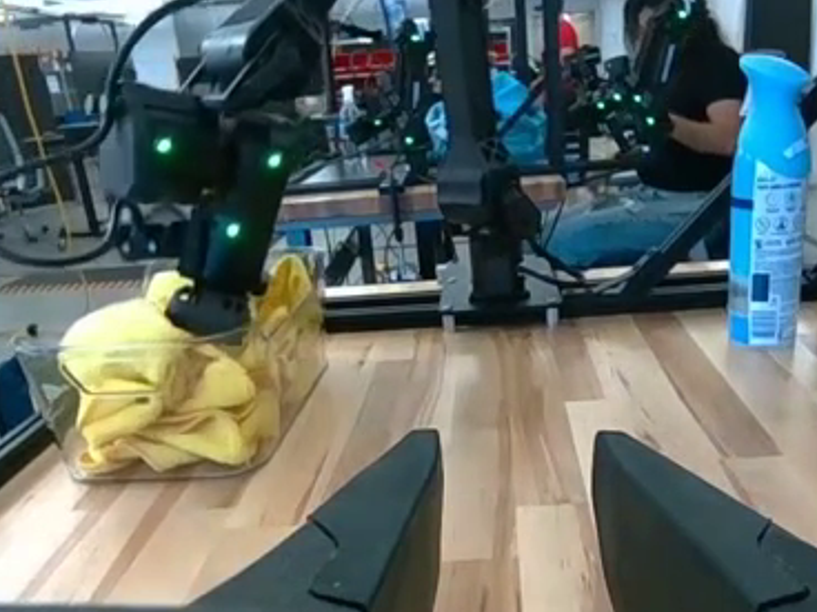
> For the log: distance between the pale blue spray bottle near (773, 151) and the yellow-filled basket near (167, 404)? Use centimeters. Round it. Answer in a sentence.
It comes to 49 cm.
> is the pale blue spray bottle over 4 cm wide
yes
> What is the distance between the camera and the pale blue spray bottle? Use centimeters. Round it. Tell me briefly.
Roughly 57 cm from the viewpoint.
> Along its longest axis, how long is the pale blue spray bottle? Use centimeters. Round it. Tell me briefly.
About 24 cm.
